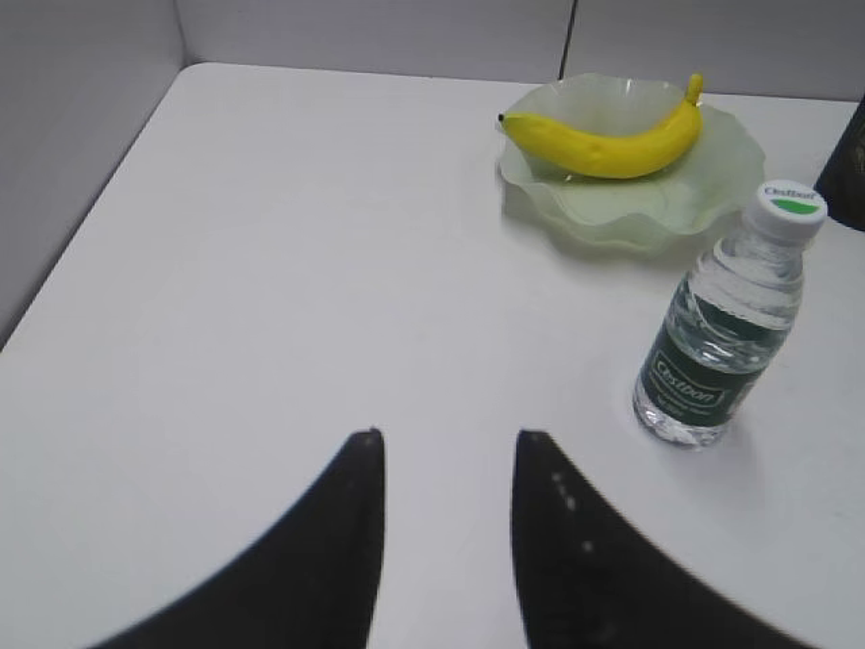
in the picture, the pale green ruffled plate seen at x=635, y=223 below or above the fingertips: above
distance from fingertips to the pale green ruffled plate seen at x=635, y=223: 40.0 centimeters
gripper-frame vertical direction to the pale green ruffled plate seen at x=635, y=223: down
